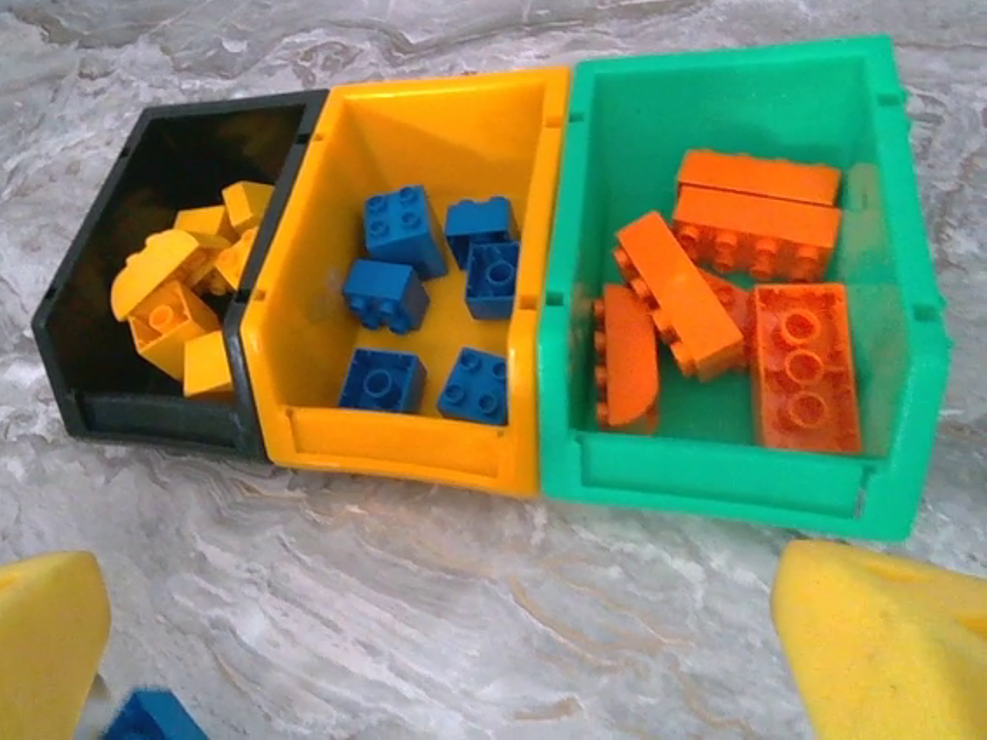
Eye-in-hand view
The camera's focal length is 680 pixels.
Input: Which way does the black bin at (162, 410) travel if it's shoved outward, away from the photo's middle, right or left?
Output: Left.
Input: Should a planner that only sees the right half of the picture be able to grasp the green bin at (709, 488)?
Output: Yes.
